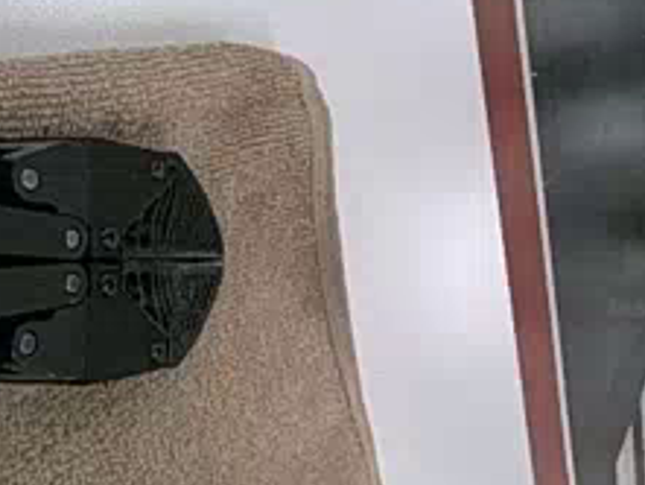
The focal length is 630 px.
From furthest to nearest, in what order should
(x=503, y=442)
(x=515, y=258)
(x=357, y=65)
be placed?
(x=515, y=258), (x=503, y=442), (x=357, y=65)

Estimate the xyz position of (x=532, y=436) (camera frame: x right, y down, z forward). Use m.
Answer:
(0.975, 0.907, 2.805)

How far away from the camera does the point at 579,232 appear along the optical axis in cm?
347.7

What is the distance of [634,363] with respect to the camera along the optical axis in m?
4.65

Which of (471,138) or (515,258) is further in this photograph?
(515,258)

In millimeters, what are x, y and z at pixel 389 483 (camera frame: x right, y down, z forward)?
(35, 124, 321)

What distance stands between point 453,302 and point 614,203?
4322 millimetres

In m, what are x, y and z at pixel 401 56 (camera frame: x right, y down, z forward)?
(0.043, -0.100, 0.341)

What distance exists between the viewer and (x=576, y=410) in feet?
10.98

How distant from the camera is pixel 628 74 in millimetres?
4735

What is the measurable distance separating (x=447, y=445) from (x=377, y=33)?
0.778 feet

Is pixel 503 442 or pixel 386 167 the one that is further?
pixel 503 442

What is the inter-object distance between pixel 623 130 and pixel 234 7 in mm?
4882

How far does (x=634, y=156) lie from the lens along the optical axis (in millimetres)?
4879

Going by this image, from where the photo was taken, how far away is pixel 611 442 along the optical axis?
12.980 feet

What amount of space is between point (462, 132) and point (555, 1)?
3304 millimetres

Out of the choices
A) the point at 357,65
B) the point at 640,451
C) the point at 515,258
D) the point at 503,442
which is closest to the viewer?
the point at 357,65

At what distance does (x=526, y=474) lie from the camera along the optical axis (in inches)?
18.30

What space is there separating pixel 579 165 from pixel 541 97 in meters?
0.72

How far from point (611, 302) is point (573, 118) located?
139.6 centimetres

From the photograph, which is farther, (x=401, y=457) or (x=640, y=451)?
(x=640, y=451)

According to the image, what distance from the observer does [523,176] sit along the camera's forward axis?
2.79 m

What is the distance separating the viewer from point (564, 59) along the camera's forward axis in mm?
3344
